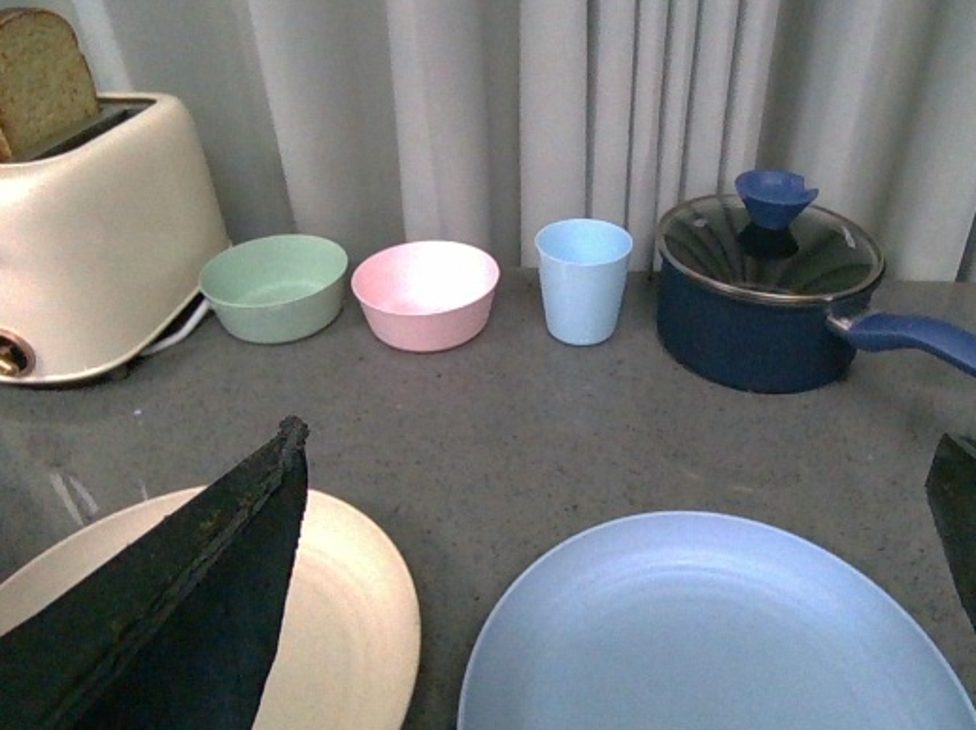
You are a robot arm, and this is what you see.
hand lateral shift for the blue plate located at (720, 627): 7.8 centimeters right
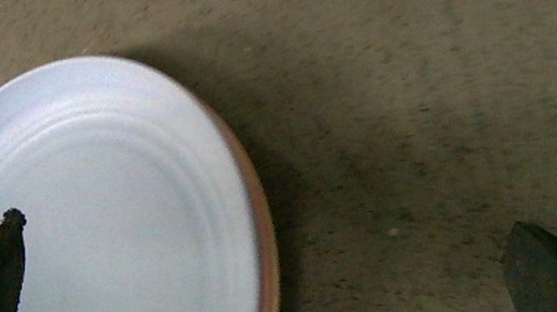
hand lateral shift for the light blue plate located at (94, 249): 6.4 centimeters left
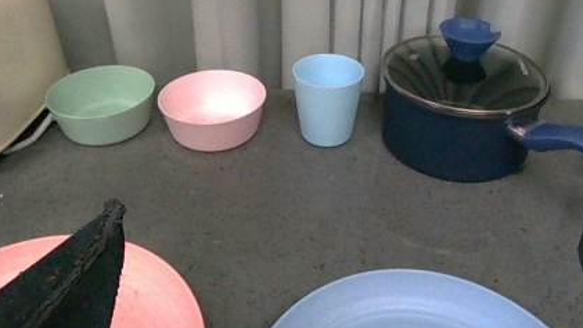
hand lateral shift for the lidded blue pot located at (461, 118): 13.9 centimeters right
